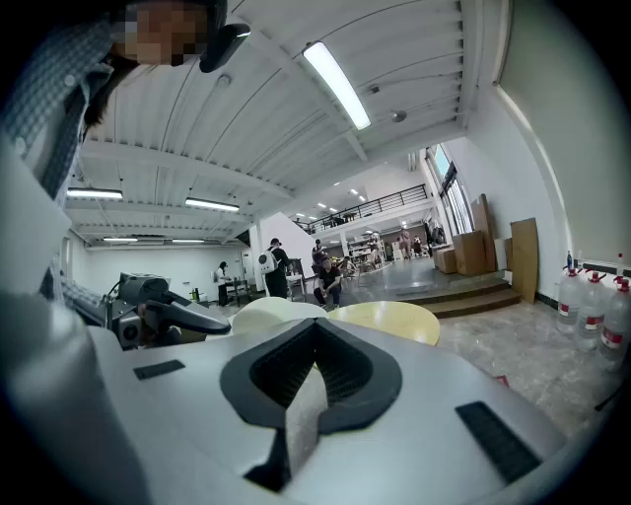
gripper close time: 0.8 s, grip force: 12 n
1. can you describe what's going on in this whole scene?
it's a fisheye view of a big, bright indoor space with a white ceiling, long lights and an upper level with a railing. a dark gripper is in front over a pale grey surface, and several people are standing or sitting further back. there are cardboard boxes and some large clear bottles over on the right.
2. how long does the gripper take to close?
0.8 s
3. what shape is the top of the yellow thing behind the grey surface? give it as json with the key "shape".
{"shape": "round"}
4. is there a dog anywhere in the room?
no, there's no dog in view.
5. Tell me the distance from the camera to the spot at pixel (276, 200). Answer in m. Tell me briefly.
About 3.77m from the camera.
6. whats closer to the camera the spot at pixel (222, 211) or the spot at pixel (373, 295)
Tell me briefly.
The spot at pixel (373, 295), it seems.
7. Along the viewing direction, how far away is the table @ (389, 321)? Answer in m. Tell me briefly.
Close to 0.57m.
